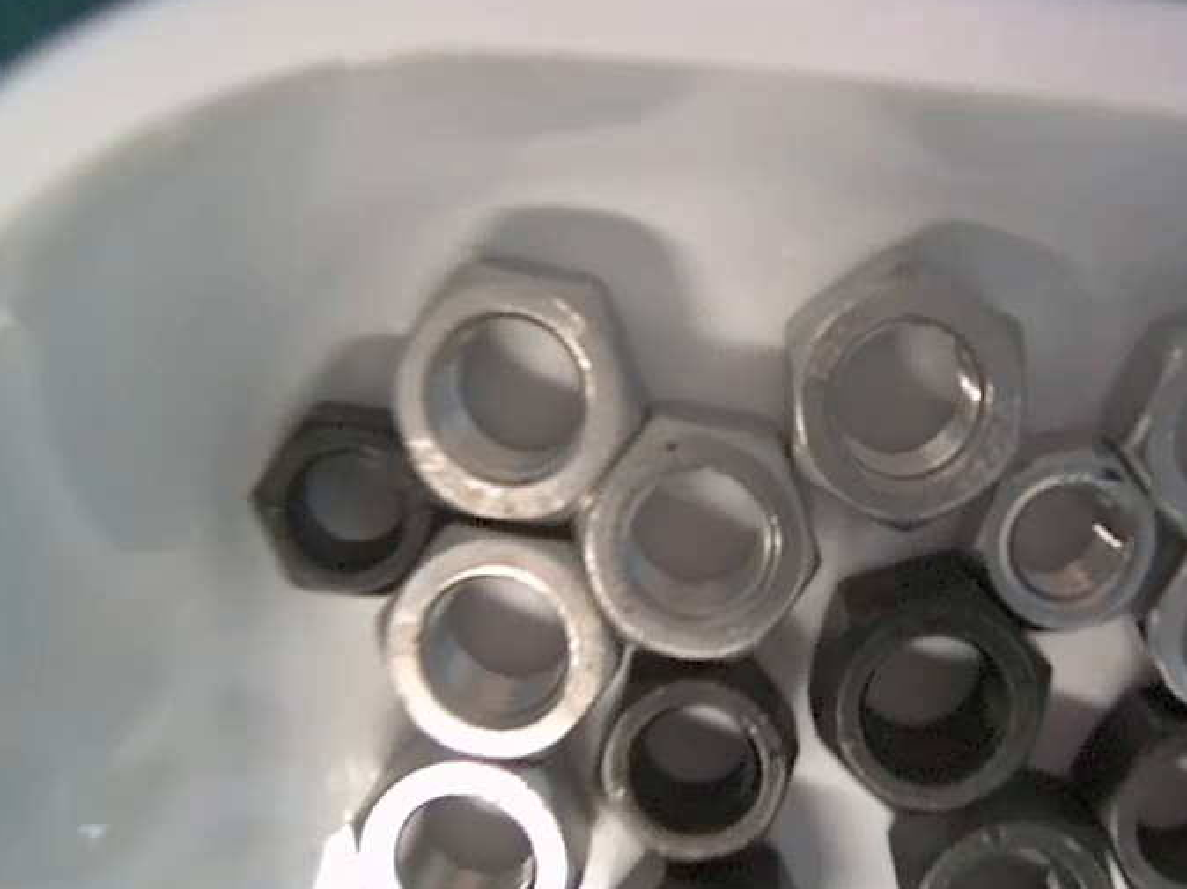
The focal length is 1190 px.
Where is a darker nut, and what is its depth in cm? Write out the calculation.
Location: (927, 661)
Opposite edges: (843, 580), (1002, 784)
Apparent span = √((1002 − 843)² + (784 − 580)²) = 259 px
True span ≈ 2.7 cm
Depth = focal length × true span / apparent span = 1190 × 2.7 / 259 = 12.4 cm
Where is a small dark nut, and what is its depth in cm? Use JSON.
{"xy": [1008, 888], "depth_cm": 14.0}
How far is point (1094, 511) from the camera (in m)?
0.13
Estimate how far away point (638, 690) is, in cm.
13.0
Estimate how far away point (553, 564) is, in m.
0.12
